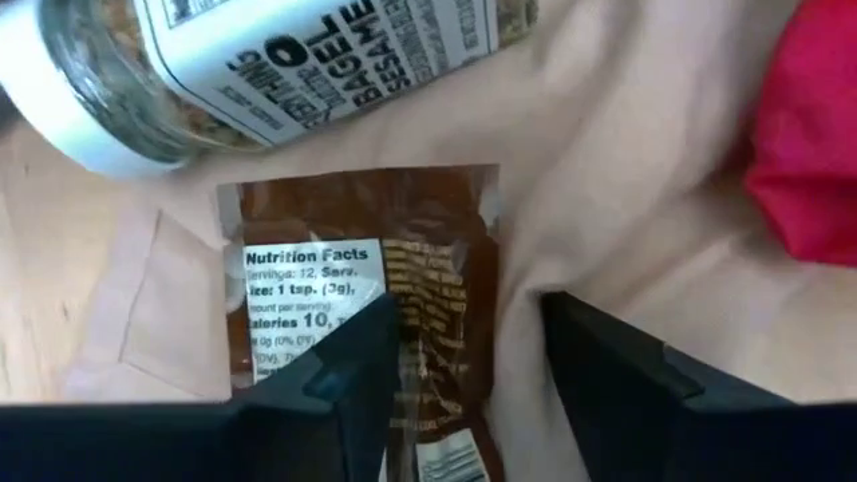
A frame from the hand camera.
**Which ways, and how much each, should the gripper shift so its fingertips land on the tipped jar at column 255, row 60 in millimeters?**
Left by 43 millimeters, up by 59 millimeters, back by 6 millimeters

